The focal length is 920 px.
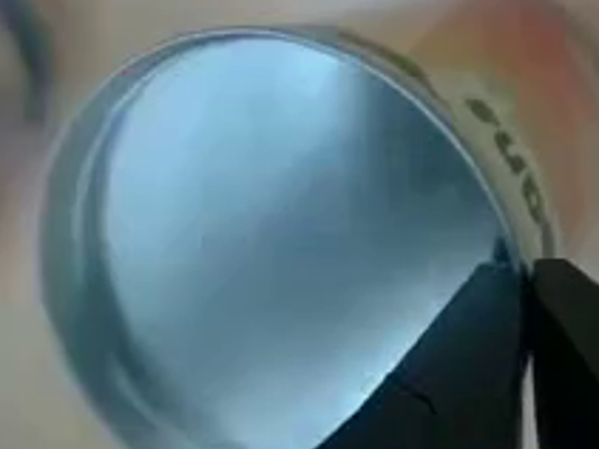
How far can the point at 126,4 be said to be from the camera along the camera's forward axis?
0.26 m

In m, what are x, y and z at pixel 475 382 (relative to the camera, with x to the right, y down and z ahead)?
(0.014, 0.013, 0.074)

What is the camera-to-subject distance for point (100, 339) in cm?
14.0

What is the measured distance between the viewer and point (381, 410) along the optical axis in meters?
0.07

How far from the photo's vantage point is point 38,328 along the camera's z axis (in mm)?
290

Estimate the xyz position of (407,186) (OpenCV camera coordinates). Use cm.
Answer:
(1.5, -0.5, 12.5)

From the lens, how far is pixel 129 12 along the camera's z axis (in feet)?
0.85

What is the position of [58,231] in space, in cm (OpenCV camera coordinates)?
(-3.3, 0.1, 13.7)

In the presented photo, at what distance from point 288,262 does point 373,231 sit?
0.043 ft

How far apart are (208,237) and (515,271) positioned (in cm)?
5.0

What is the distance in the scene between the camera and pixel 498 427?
66mm

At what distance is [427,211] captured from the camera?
0.409 feet

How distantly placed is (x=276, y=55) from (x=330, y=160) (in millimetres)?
16

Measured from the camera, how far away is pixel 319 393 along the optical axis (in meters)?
0.13

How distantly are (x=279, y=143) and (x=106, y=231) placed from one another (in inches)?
1.13

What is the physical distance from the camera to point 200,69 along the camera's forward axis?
0.424ft
